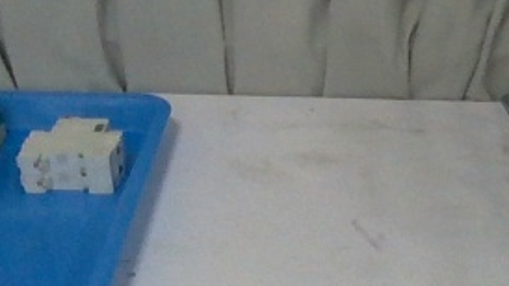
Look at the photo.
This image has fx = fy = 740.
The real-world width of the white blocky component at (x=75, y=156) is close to 8.3 centimetres.
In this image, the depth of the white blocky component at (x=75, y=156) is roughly 58.6 centimetres.
